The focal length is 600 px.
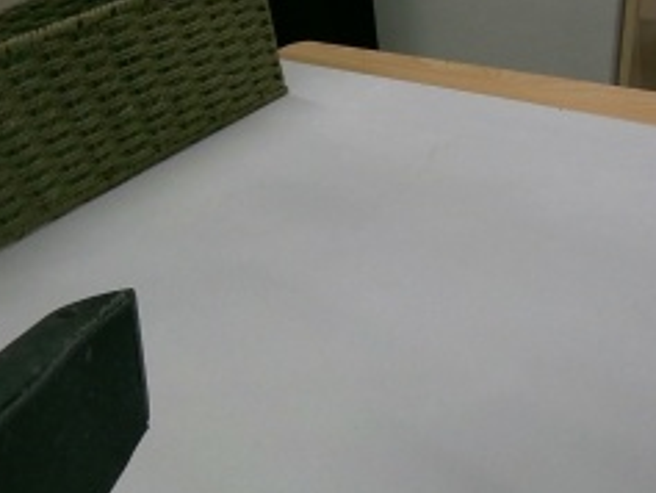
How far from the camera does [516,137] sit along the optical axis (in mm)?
419

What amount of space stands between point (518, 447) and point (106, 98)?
0.37 m

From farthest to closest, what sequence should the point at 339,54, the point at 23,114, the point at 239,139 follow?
the point at 339,54
the point at 239,139
the point at 23,114

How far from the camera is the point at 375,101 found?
51.5cm

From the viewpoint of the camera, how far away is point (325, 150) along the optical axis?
1.510 feet

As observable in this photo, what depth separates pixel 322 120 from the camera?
0.50 meters

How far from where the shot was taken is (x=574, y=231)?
12.74 inches

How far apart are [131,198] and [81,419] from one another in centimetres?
40.2

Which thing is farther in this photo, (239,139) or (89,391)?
(239,139)

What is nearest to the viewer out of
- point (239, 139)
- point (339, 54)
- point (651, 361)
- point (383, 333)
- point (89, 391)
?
point (89, 391)

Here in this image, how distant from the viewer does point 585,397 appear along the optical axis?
0.24 m

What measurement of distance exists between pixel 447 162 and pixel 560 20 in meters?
1.24

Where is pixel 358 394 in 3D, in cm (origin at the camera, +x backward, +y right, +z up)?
(-26.2, 1.4, -6.5)

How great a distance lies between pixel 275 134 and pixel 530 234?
0.25 meters

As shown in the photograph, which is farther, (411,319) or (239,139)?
(239,139)

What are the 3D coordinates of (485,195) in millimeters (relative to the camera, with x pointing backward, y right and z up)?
(-369, 99, 32)

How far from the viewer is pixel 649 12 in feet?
4.36

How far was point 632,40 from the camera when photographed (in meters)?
1.36

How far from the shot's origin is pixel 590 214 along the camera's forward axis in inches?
13.09

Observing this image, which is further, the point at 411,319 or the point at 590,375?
the point at 411,319

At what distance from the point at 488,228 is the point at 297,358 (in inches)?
5.32

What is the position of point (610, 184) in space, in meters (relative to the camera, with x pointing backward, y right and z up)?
(-0.351, 0.169, 0.037)

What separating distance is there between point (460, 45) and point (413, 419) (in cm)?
158.5
